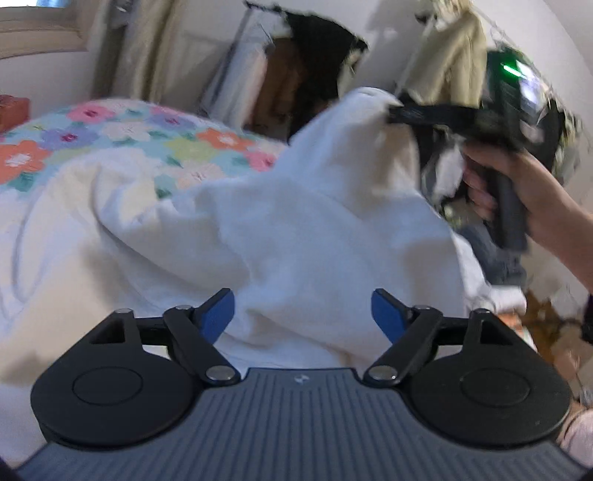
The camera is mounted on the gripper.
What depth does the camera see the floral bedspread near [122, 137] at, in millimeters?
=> Roughly 537 mm from the viewpoint.
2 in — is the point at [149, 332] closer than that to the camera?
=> no
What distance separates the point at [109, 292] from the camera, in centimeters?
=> The point at [109, 292] sits about 22.7 cm away.
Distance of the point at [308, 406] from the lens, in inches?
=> About 1.9 in from the camera.
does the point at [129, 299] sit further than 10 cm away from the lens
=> yes
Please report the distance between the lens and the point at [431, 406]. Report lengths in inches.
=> It's roughly 1.7 in from the lens.
